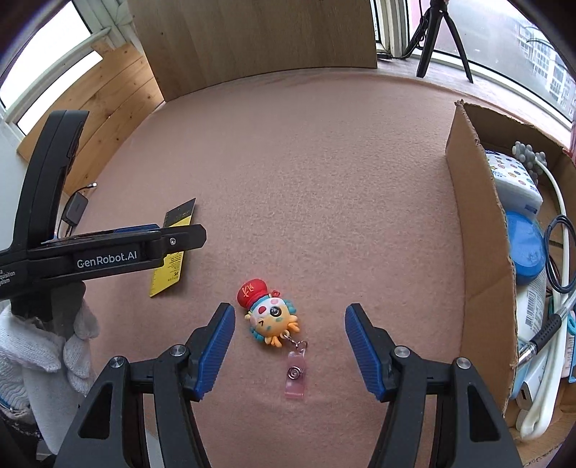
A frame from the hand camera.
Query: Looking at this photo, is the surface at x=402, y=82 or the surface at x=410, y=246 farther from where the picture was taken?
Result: surface at x=402, y=82
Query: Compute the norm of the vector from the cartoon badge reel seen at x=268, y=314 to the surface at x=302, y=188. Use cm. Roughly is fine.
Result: 11
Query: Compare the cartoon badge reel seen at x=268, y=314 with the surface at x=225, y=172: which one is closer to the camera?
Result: cartoon badge reel seen at x=268, y=314
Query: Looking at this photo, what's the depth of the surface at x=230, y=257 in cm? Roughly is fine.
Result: 18
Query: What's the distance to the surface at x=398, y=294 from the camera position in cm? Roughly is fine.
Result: 13
